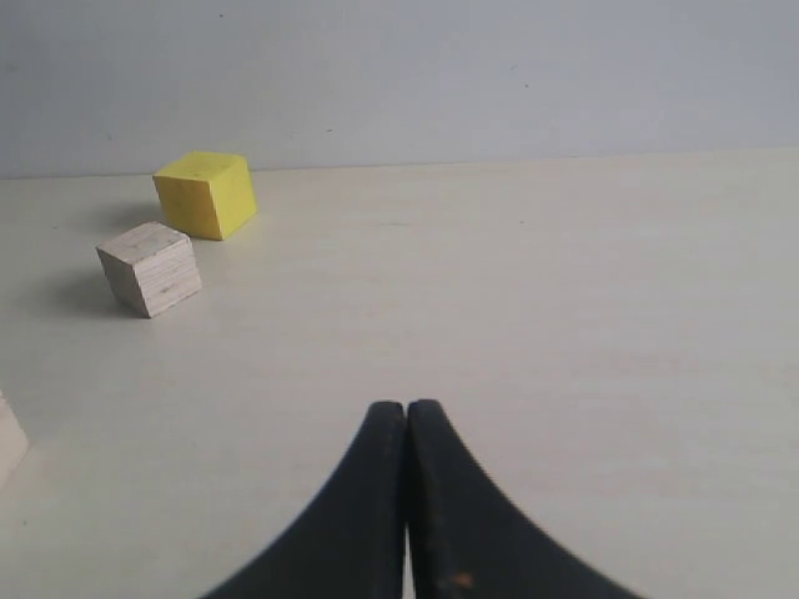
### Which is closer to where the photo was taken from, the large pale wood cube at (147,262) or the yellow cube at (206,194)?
The large pale wood cube

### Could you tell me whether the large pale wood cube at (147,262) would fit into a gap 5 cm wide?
No

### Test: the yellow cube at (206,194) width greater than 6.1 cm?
Yes

